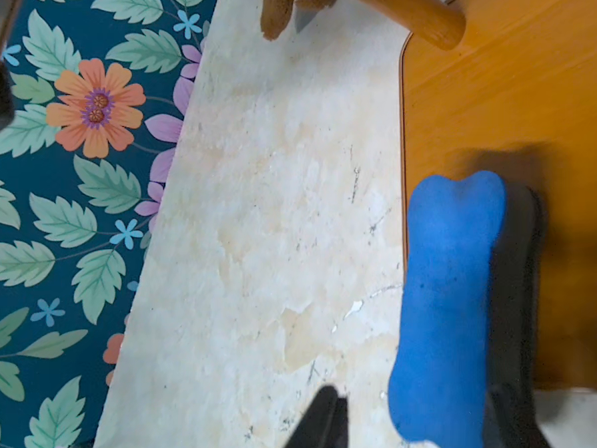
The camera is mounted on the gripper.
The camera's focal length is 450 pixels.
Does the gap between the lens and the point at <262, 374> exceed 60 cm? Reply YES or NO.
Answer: NO
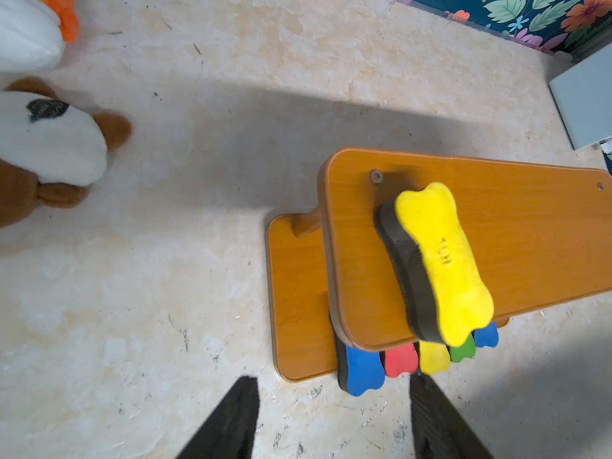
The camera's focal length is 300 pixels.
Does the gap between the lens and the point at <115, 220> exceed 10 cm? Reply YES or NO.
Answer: YES
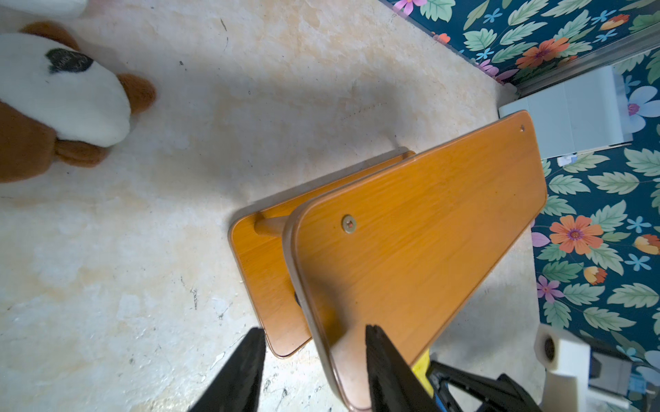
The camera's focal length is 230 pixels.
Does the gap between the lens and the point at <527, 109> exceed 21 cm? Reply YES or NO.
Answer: YES
